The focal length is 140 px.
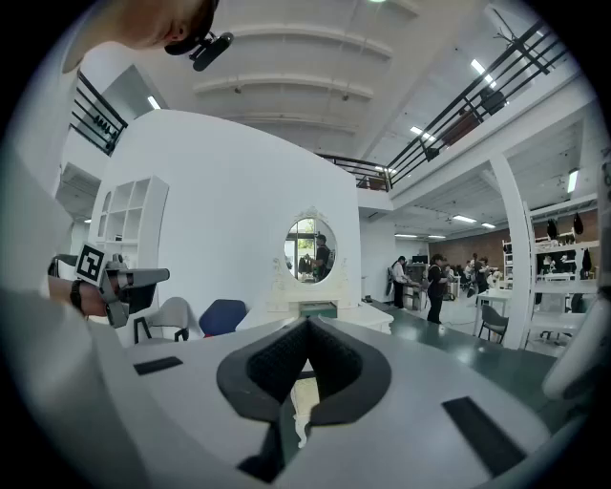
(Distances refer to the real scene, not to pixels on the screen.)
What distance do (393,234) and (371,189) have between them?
7.432ft

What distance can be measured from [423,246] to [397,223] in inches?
79.09

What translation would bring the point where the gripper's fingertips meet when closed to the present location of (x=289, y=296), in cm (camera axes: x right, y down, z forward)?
(-13.8, 37.4, 101.9)

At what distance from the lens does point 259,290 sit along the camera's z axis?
1.123m

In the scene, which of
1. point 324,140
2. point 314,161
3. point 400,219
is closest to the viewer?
point 314,161

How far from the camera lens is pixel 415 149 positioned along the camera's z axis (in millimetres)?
2500

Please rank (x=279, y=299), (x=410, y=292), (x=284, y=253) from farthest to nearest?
(x=410, y=292) > (x=284, y=253) > (x=279, y=299)

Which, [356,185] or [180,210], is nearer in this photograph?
[180,210]

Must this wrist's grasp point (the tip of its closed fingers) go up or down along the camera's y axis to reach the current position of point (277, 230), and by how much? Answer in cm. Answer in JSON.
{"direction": "up", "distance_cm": 16.7}

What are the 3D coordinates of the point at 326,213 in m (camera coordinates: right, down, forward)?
(0.167, -0.278, 1.276)

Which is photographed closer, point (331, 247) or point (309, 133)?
point (331, 247)

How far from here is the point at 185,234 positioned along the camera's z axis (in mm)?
1050

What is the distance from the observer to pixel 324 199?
1.296 m

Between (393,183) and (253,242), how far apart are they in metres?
3.845

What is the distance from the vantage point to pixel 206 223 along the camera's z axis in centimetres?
109.4

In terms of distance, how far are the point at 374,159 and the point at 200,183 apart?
610.4 centimetres

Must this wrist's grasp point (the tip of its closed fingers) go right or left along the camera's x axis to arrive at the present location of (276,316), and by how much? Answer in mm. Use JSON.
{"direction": "left", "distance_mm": 208}

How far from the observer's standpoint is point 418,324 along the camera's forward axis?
2.134 meters

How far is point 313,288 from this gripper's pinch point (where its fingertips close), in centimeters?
111.5

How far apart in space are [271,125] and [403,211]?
532.6 cm

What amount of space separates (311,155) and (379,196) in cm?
249.5

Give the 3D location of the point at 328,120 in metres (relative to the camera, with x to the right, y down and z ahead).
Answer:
(0.773, -4.477, 4.242)

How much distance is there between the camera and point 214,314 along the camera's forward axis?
0.970 metres

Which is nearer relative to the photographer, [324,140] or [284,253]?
[284,253]

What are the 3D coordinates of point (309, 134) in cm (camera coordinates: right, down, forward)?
(8.7, -426.7, 477.8)

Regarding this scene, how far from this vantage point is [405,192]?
9.226 ft

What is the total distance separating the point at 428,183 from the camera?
2.170 meters
